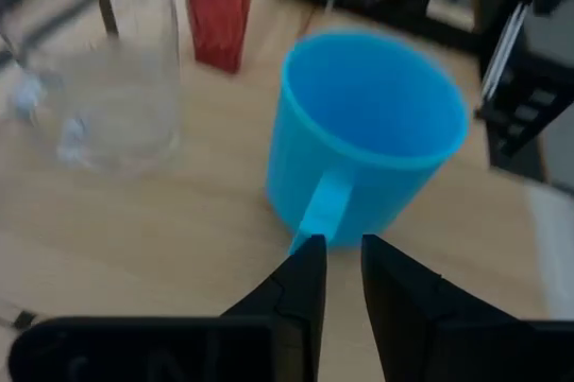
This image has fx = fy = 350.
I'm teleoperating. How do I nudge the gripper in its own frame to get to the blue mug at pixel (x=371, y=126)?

2.4cm right, 2.3cm up, 11.3cm forward

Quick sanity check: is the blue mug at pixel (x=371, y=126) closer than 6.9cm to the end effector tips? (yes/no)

No

